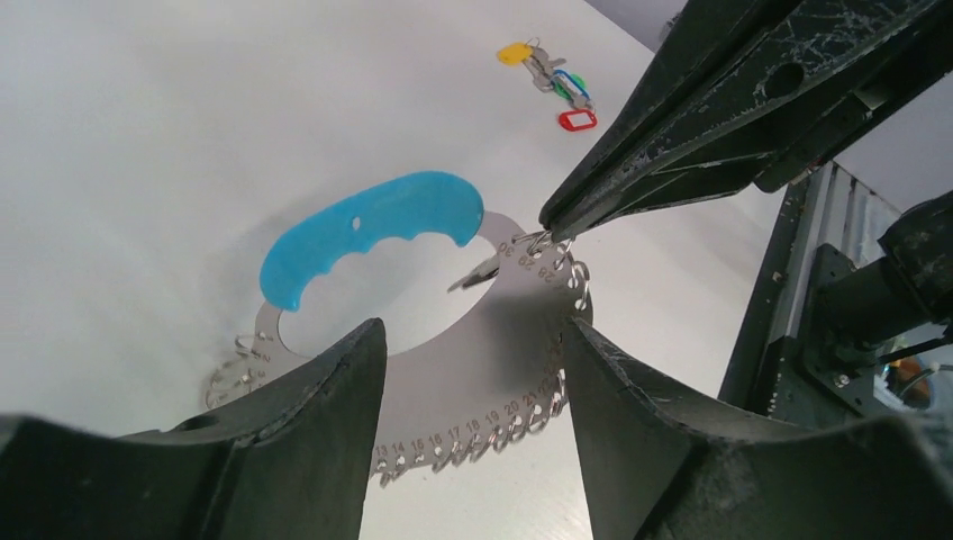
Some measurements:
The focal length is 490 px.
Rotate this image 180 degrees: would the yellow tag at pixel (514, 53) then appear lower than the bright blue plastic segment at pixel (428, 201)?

yes

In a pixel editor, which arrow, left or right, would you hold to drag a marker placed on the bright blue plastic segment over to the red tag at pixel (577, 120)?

right

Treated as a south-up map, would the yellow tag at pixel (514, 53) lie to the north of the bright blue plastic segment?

no

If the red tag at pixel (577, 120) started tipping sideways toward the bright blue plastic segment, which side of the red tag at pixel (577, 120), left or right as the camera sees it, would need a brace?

left

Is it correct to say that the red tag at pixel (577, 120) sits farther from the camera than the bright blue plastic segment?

yes

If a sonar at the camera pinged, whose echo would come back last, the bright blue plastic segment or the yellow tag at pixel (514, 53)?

the yellow tag

